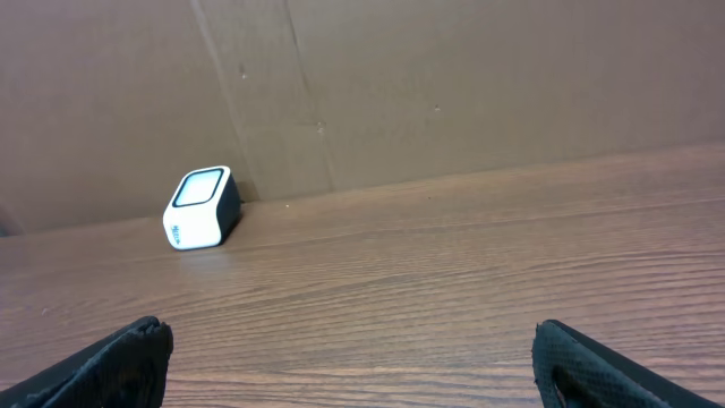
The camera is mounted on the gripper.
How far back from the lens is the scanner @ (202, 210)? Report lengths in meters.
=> 0.547m.
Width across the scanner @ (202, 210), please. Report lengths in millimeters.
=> 120mm.
